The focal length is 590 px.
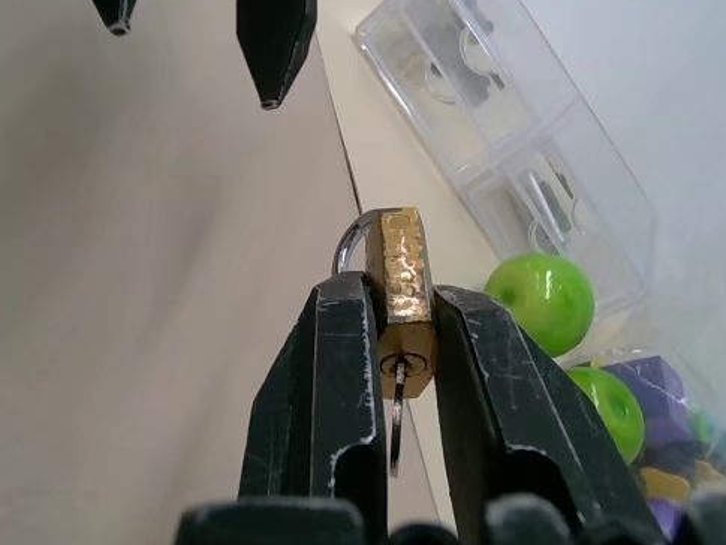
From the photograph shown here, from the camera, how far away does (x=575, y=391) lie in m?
0.07

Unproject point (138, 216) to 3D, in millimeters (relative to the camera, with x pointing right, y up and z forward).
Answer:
(-96, 24, 250)

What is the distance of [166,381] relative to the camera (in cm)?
22.6

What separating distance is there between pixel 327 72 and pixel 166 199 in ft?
0.70

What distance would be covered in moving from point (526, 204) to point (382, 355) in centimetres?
41.4

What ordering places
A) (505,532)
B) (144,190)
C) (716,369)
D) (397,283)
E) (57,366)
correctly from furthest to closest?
1. (716,369)
2. (144,190)
3. (57,366)
4. (397,283)
5. (505,532)

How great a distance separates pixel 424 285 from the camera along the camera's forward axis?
97mm

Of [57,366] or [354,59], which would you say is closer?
[57,366]

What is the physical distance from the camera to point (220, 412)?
0.24 meters

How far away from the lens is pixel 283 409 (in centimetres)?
6.9

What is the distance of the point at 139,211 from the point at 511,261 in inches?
10.20

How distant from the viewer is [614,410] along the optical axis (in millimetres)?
385

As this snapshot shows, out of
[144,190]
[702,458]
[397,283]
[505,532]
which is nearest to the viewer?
[505,532]

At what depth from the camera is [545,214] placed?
480 millimetres

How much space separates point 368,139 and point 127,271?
0.804ft

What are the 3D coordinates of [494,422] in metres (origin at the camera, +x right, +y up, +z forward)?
(0.015, -0.017, 0.066)

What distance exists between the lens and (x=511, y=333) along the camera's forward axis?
3.15 inches

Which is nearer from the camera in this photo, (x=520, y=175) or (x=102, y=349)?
(x=102, y=349)

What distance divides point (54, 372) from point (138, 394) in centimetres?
3.0

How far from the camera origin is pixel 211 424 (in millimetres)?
232

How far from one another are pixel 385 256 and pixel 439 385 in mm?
23

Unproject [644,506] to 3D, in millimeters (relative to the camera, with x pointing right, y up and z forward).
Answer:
(31, -26, 65)

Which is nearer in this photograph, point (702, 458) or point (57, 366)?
point (57, 366)
